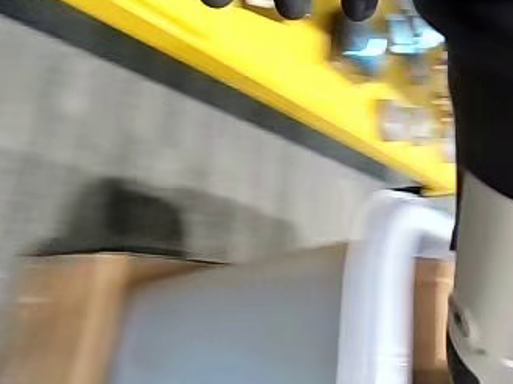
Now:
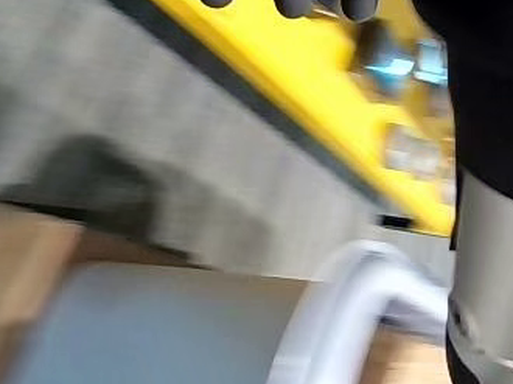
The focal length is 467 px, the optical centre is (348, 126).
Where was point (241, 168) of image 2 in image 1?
[250, 176]
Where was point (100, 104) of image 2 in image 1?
[108, 148]
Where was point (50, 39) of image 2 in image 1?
[48, 99]
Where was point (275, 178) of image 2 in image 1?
[283, 177]
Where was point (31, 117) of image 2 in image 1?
[51, 175]
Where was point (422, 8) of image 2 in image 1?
on the gripper
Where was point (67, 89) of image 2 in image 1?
[75, 141]
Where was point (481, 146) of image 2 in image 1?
on the gripper
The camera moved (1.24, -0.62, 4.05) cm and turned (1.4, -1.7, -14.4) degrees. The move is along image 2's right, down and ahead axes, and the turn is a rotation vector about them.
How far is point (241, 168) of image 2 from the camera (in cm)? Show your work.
Match in image 1: (250, 176)
Lens distortion: small
Corrected for the turn = (250, 176) rotated by (-1.4, 1.7, 14.4) degrees = (253, 163)
Shift in x = 253 - 241 = 12 px
Pixels from centre = 253 - 348 = -95 px
Depth = (focal length * move right - pixels from centre * move ahead) / shift = (467 * 1.24 - (-95) * 4.05) / 12 = (579.08 - (-384.75)) / 12 = 963.83 / 12 = 80.3 cm
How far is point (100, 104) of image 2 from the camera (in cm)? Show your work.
Match in image 1: (108, 148)
Lens distortion: small
Corrected for the turn = (108, 148) rotated by (-1.4, 1.7, 14.4) degrees = (126, 101)
Shift in x = 126 - 100 = 26 px
Pixels from centre = 126 - 348 = -222 px
Depth = (focal length * move right - pixels from centre * move ahead) / shift = (467 * 1.24 - (-222) * 4.05) / 26 = (579.08 - (-899.1)) / 26 = 1478.18 / 26 = 56.9 cm
